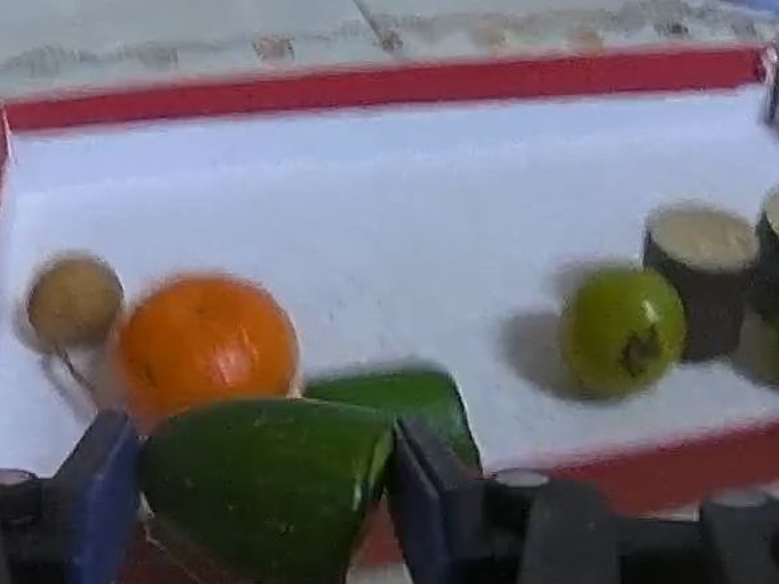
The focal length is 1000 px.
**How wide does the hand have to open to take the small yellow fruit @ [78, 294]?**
1.1 in

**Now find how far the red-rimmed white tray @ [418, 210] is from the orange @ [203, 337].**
4.9 in

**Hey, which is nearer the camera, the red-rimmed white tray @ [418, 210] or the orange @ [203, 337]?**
the orange

